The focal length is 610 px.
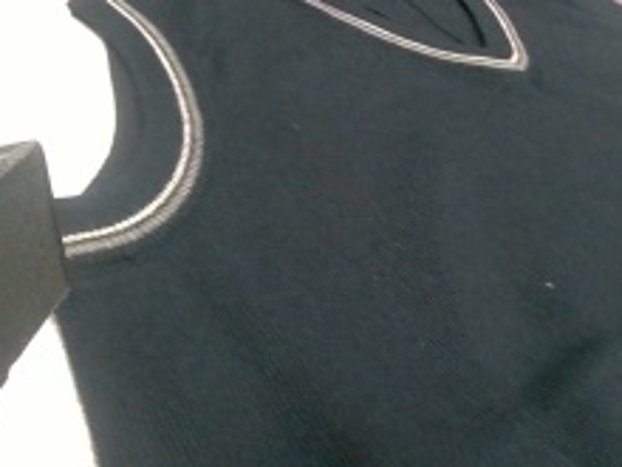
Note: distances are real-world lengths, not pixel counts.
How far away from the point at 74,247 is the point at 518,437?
134 millimetres

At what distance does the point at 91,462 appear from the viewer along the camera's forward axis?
0.467 ft

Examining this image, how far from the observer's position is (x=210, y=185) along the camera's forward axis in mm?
215

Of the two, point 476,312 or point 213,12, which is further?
point 213,12

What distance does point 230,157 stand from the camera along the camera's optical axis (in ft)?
0.748

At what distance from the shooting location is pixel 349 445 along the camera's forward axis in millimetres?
152

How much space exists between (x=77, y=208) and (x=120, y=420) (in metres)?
0.074

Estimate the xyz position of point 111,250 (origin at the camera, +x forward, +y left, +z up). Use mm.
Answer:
(184, 59, -5)

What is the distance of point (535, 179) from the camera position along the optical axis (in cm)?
24.9

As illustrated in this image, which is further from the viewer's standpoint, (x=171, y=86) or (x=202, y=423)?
(x=171, y=86)

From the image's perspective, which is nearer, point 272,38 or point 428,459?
point 428,459

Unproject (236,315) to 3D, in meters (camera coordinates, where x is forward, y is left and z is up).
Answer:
(0.177, 0.021, -0.023)

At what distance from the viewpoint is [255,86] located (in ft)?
0.881

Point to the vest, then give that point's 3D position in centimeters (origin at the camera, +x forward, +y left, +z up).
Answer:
[470, 244], at (21.5, -5.6, -0.4)

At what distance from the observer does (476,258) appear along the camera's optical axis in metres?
0.209

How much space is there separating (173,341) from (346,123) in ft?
0.426

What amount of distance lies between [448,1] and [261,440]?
32.6 cm

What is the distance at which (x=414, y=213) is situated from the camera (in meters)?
0.222
